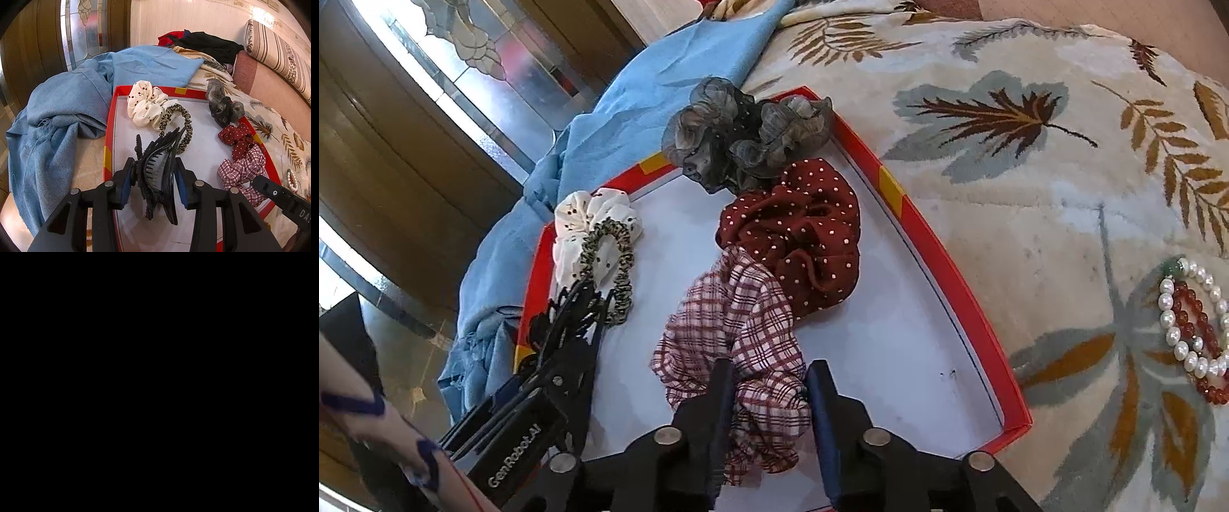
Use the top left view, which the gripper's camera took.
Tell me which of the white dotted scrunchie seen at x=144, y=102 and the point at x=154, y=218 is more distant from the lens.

The white dotted scrunchie seen at x=144, y=102, by depth.

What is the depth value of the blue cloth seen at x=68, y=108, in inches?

It's roughly 5.2 inches from the lens.

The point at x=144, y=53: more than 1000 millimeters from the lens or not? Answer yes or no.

No

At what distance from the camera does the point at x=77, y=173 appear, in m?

About 0.128 meters from the camera.

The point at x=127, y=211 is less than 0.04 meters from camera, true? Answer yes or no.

No

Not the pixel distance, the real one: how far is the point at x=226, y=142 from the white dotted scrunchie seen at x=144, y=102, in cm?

It comes to 14.6 centimeters.

